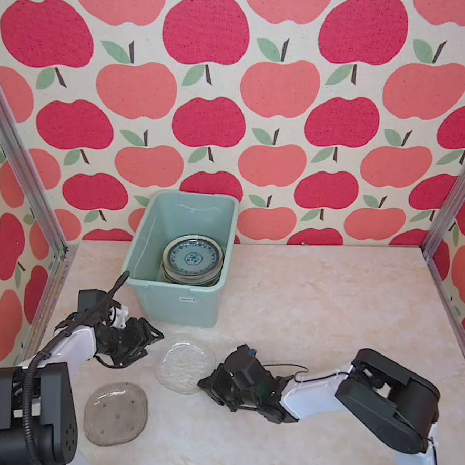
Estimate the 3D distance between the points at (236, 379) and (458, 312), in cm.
76.4
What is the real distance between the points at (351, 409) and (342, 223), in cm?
79.1
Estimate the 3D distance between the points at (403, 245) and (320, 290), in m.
0.369
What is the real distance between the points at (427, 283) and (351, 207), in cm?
32.1
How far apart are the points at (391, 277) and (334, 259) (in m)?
0.176
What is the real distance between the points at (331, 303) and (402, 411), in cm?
60.0
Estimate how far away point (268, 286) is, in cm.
114.4
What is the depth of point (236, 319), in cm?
106.2
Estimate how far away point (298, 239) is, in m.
1.258
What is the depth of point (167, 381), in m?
0.931
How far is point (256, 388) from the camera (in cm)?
74.4
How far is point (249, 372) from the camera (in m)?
0.732
